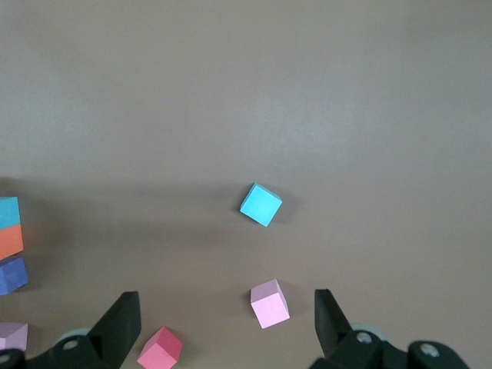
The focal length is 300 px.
How far forward must the end effector still travel before its fingertips draw even with the teal-blue foam cube at pixel (260, 205)?
Options: 183.1 cm | 19.0 cm | 86.1 cm | 40.5 cm
40.5 cm
For alignment with the teal-blue foam cube at pixel (260, 205), is a rightward move of the end effector required?
Options: No | Yes
Yes
